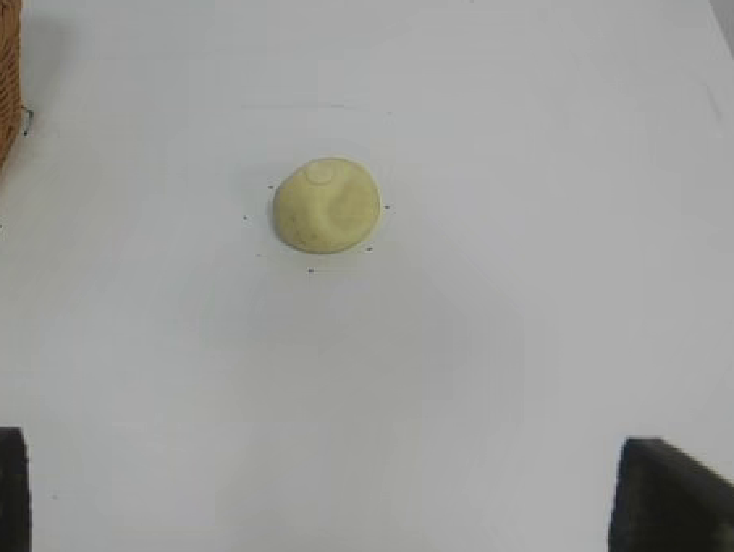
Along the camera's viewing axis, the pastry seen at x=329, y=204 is 48.1 centimeters out.
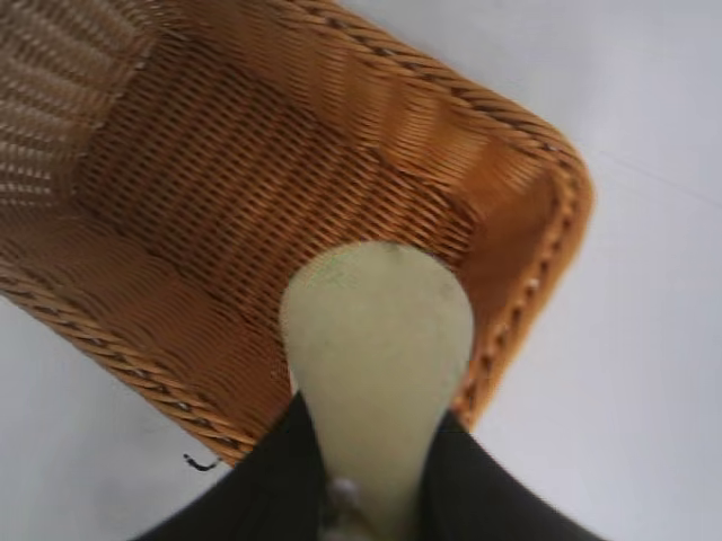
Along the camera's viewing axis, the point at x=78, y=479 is 28.9 centimeters out.
